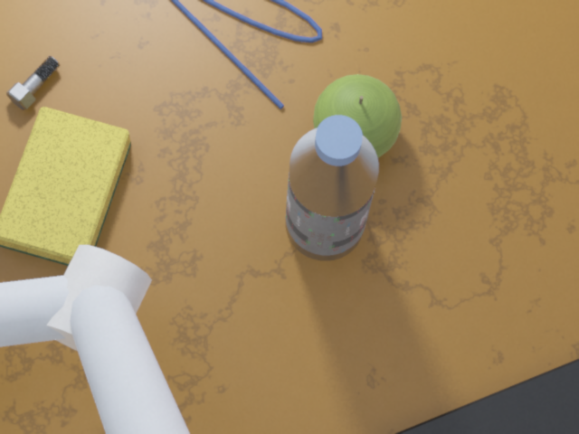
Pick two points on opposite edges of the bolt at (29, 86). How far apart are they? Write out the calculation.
Physical size ~ 4.8 cm
Endpoints: (13, 103), (56, 60)
Apparent size = sqrt((56 - 13)**2 + (103 - 60)**2) = 61 px
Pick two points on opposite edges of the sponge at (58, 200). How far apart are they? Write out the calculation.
Physical size ~ 11.1 cm
Endpoints: (39, 257), (87, 118)
Apparent size = sqrt((87 - 39)**2 + (257 - 118)**2) = 147 px
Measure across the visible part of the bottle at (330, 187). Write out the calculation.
Physical size ~ 5.8 cm
Endpoints: (289, 179), (372, 196)
Apparent size = sqrt((372 - 289)**2 + (196 - 179)**2) = 85 px
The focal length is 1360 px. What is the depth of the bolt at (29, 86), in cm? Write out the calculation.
Distance = focal length * physical size / apparent size = 1360 * 4.8 / 61 = 107.0 cm
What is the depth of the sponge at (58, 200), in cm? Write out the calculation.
Distance = focal length * physical size / apparent size = 1360 * 11.1 / 147 = 102.7 cm
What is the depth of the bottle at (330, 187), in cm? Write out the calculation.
Distance = focal length * physical size / apparent size = 1360 * 5.8 / 85 = 92.8 cm
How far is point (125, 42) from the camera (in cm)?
108.1
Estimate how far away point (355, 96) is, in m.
1.005
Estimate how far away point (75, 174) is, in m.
1.019
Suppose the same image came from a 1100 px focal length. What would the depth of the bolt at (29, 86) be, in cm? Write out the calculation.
Distance = focal length * physical size / apparent size = 1100 * 4.8 / 61 = 86.6 cm
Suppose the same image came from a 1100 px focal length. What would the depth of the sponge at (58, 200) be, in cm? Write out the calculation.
Distance = focal length * physical size / apparent size = 1100 * 11.1 / 147 = 83.1 cm
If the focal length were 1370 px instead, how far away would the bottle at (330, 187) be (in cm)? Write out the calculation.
Distance = focal length * physical size / apparent size = 1370 * 5.8 / 85 = 93.5 cm
